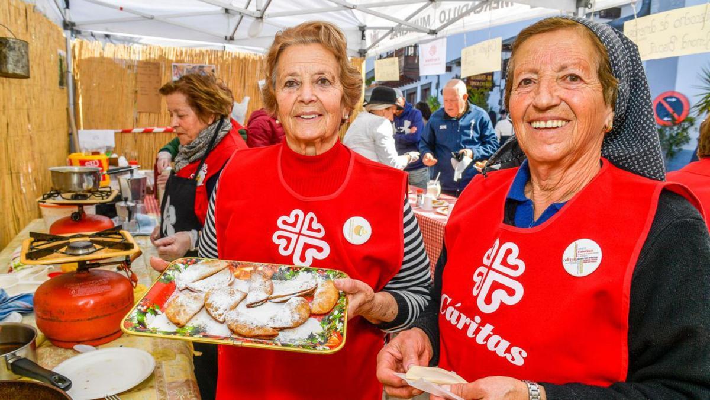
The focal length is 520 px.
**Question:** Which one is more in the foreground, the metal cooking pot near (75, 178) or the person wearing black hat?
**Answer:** The metal cooking pot

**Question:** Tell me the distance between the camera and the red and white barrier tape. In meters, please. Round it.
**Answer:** 4.8 meters

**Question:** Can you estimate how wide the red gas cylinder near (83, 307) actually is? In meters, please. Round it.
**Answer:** 0.3 meters

